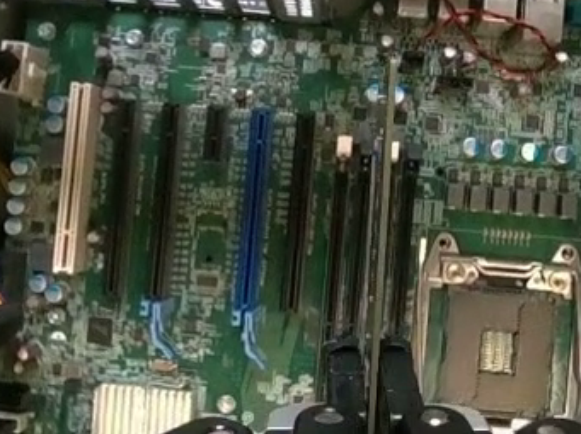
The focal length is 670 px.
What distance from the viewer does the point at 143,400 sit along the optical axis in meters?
0.309

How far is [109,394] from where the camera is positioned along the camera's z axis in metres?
0.308

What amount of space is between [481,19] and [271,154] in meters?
0.109

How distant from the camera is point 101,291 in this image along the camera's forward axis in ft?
0.998

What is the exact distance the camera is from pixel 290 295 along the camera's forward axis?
0.304m

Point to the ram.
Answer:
(379,254)

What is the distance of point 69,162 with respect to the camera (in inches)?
11.75

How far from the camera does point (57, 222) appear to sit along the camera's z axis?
0.314 m

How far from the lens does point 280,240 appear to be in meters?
0.309

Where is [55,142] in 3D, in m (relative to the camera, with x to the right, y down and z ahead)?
(-0.108, -0.035, 0.309)

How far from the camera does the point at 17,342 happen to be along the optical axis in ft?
1.023

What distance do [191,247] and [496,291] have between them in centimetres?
14.0

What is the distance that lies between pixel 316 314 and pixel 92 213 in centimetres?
11.3

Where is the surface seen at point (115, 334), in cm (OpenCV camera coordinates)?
(-8.1, 5.4, 31.5)

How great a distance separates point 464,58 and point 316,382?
16.0 centimetres
